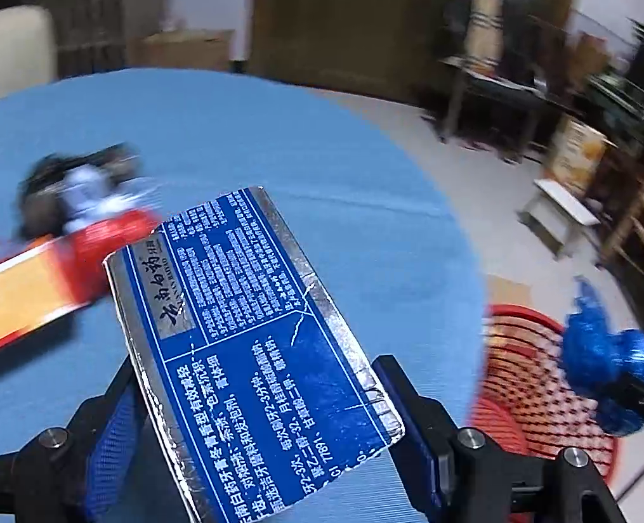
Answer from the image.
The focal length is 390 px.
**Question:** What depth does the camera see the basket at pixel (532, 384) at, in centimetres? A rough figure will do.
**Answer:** The basket at pixel (532, 384) sits about 41 cm away.

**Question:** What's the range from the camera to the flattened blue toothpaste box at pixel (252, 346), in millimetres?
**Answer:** I'd estimate 95 mm.

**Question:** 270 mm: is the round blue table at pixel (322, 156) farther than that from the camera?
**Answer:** yes

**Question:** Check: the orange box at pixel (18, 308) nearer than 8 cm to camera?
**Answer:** no

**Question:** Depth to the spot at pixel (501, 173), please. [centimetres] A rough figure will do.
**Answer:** The spot at pixel (501, 173) sits about 200 cm away.

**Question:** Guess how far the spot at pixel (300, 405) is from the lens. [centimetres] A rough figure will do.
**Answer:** I'd estimate 9 cm.

